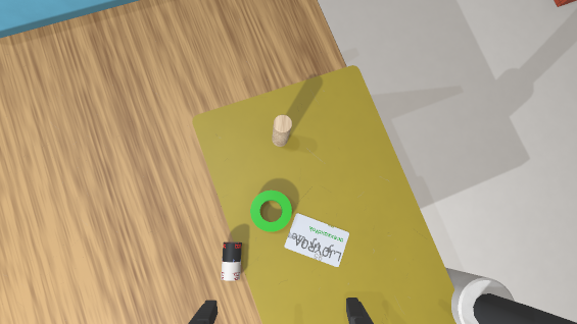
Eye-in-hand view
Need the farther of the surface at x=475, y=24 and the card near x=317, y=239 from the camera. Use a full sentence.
Of the surface at x=475, y=24 and the card near x=317, y=239, the camera is farther from the surface at x=475, y=24.
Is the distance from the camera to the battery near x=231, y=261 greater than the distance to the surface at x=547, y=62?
no
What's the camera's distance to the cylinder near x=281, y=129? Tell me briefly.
The cylinder near x=281, y=129 is at a depth of 41.5cm.
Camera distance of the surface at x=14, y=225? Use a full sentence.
The photo places the surface at x=14, y=225 at a depth of 44.1cm.
